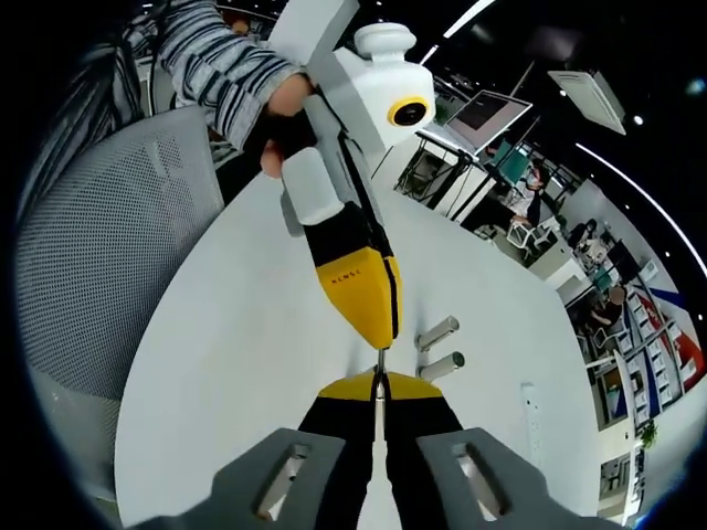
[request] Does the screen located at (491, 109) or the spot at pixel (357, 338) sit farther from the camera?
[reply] The screen located at (491, 109) is deeper.
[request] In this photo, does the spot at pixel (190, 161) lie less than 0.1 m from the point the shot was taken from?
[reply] No
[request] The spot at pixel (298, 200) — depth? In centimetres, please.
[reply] Looks like 9.4 cm.
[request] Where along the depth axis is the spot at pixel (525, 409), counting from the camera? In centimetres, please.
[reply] About 30.1 cm.
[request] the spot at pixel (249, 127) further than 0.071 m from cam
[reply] Yes
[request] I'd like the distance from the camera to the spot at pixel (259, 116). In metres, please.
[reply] 0.119 m.
